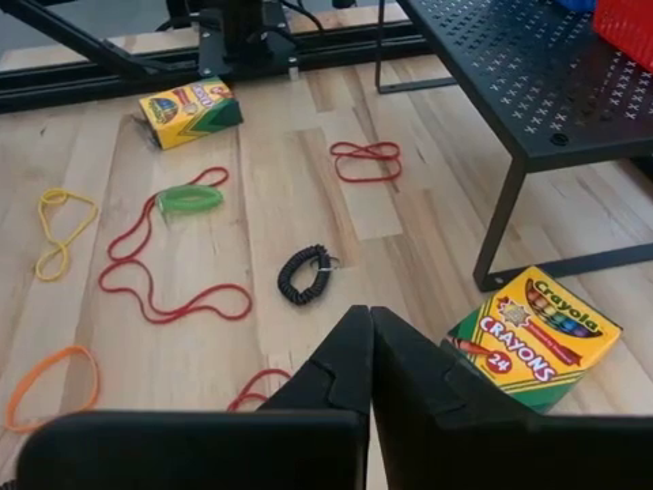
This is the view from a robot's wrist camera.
Looking through the camera, the spot at pixel (x=614, y=331) is about 286 millimeters away.
From the camera, the spot at pixel (x=316, y=183) is more distant than the crayon box near (x=535, y=338) by 151 millimeters.
The range from the camera to the spot at pixel (x=91, y=272) is 374 millimeters.
The range from the camera to the spot at pixel (x=416, y=21) is 367 millimeters.
Judging by eye, the spot at pixel (x=63, y=192) is 445 millimeters from the camera.
The distance from the camera to the spot at pixel (x=27, y=241) comes out to 402 millimeters.
